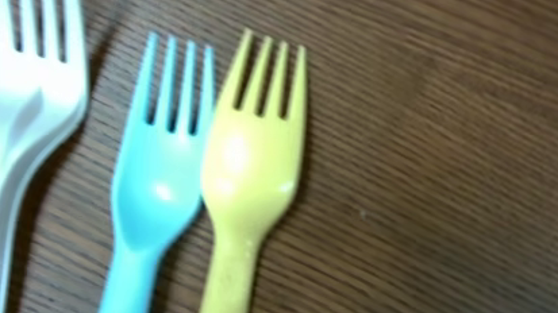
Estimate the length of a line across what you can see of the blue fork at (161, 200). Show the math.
Physical size ≈ 2.4 cm
Opposite edges: (111, 193), (199, 206)
Apparent size = √((199 − 111)² + (206 − 193)²) = 89 px
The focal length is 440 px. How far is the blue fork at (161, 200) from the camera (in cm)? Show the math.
Depth = focal length × physical size / apparent size = 440 × 2.4 / 89 = 11.9 cm
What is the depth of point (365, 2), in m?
0.126
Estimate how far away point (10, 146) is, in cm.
11.9
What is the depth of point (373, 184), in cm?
12.8
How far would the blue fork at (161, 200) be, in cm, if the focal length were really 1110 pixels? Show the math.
Depth = focal length × physical size / apparent size = 1110 × 2.4 / 89 = 29.9 cm
